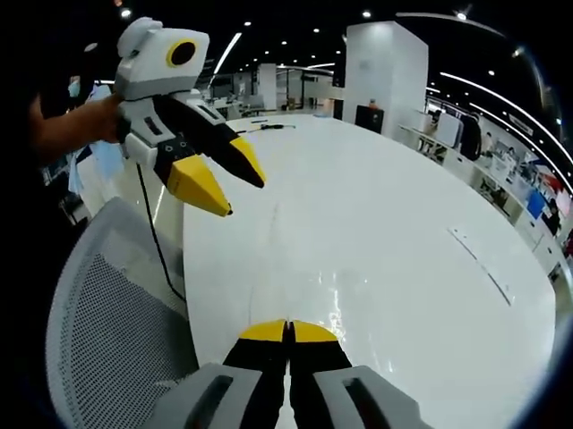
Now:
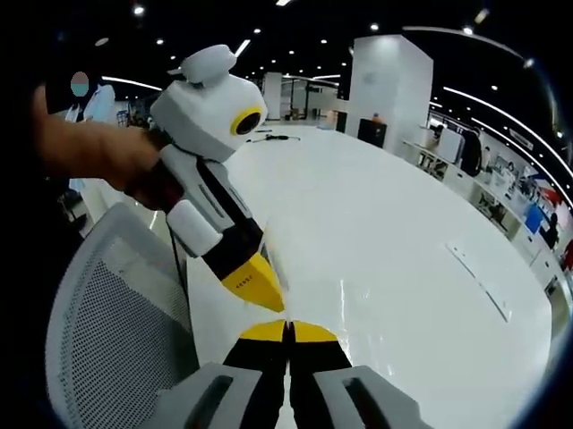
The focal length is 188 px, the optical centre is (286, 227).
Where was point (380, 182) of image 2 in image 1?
[378, 167]
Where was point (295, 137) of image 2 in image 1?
[291, 125]
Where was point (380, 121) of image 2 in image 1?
[376, 107]
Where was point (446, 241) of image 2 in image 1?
[446, 224]
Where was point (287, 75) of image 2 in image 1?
[282, 65]
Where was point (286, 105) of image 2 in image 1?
[283, 95]
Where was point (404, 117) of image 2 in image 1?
[401, 103]
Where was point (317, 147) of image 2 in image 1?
[313, 134]
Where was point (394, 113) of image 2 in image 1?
[391, 99]
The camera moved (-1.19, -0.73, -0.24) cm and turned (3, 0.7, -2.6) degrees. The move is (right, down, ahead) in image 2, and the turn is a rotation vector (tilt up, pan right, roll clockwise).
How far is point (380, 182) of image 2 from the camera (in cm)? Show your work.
Same point in image 1: (378, 167)
Lens distortion: too large to triangulate
Depth ≈ 62.6 cm
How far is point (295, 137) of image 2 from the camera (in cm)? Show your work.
Same point in image 1: (291, 125)
Lens distortion: too large to triangulate
Depth ≈ 116.0 cm
